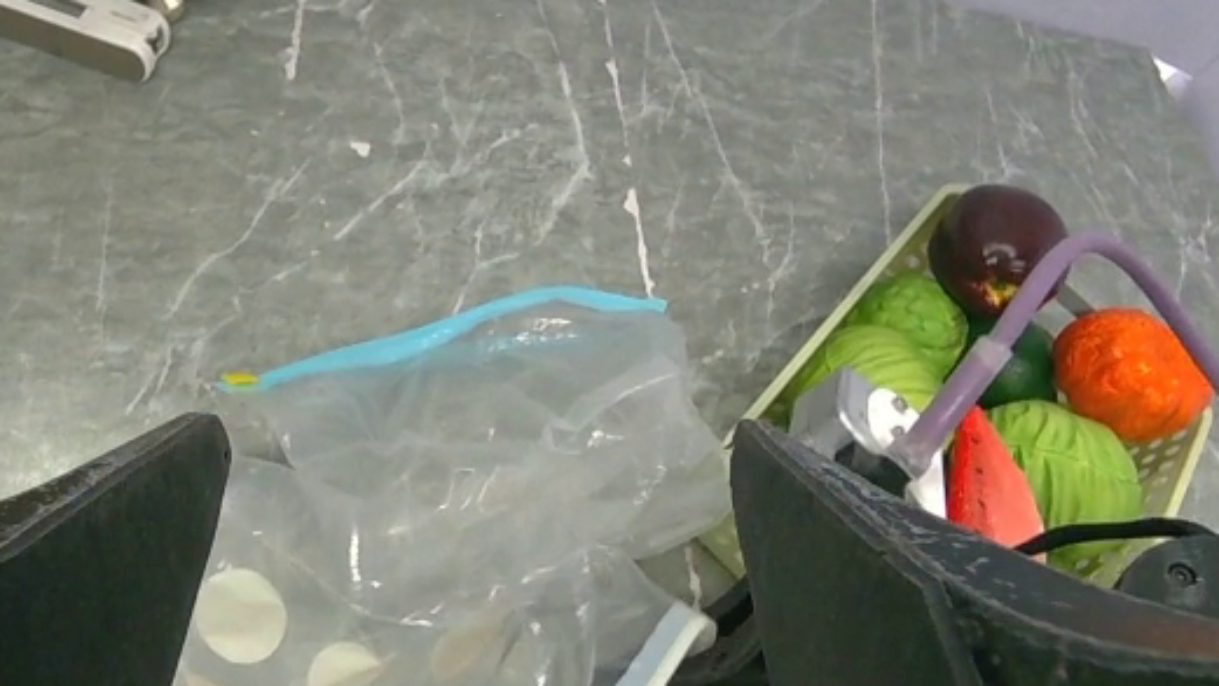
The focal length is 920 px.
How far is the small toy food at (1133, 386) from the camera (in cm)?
48.9
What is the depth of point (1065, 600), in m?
0.08
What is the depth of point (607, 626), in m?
0.32
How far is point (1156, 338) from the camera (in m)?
0.51
